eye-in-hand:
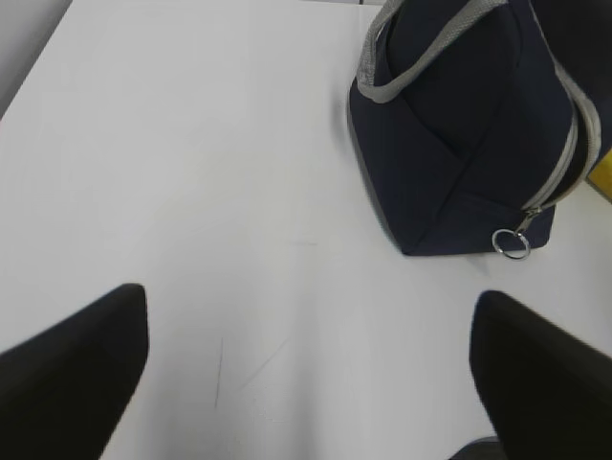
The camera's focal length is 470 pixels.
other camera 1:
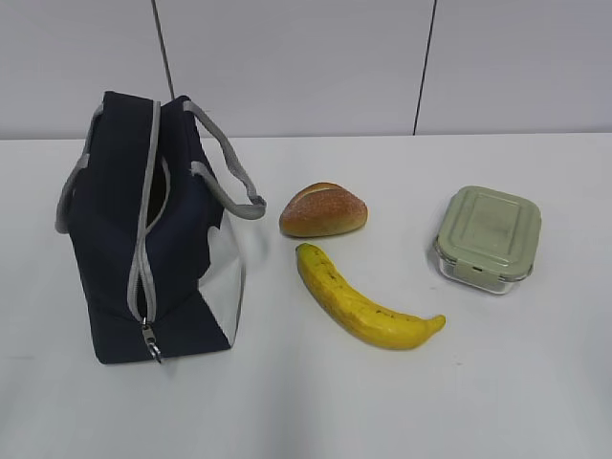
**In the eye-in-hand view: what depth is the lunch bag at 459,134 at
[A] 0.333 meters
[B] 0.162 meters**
[A] 0.333 meters

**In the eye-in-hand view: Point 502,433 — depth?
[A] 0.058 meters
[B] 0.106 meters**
[B] 0.106 meters

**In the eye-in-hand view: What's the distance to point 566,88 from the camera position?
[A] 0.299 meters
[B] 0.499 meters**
[A] 0.299 meters

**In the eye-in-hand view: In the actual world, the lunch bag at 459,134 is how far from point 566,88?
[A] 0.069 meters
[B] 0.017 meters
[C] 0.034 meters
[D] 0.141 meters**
[A] 0.069 meters

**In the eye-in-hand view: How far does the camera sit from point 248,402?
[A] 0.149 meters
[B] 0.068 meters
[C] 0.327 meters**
[C] 0.327 meters

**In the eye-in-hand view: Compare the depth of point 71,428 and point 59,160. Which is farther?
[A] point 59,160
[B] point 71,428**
[A] point 59,160

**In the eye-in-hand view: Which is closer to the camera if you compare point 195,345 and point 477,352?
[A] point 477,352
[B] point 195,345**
[A] point 477,352

